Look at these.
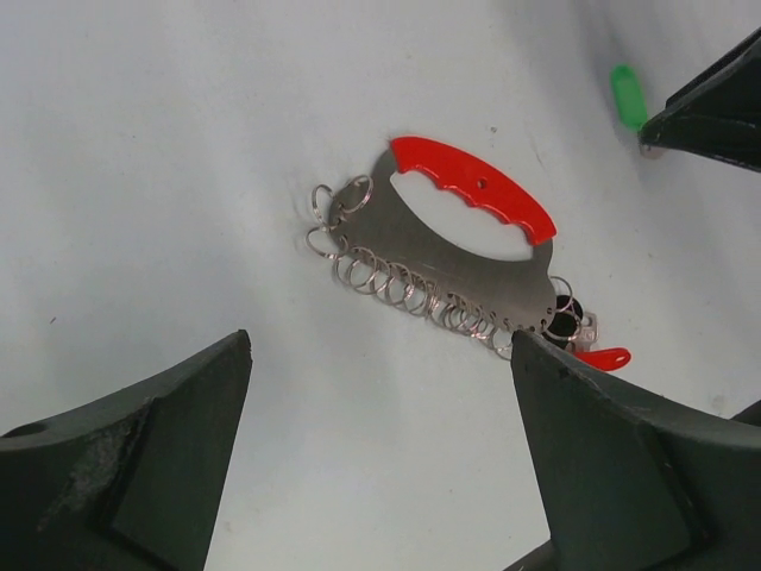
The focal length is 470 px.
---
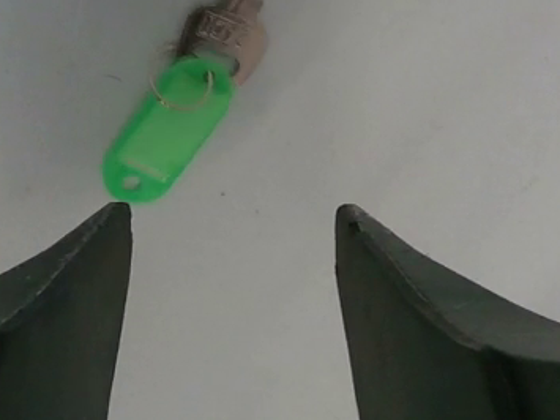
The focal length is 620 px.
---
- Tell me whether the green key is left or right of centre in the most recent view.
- left
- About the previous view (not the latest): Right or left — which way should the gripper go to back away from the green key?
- left
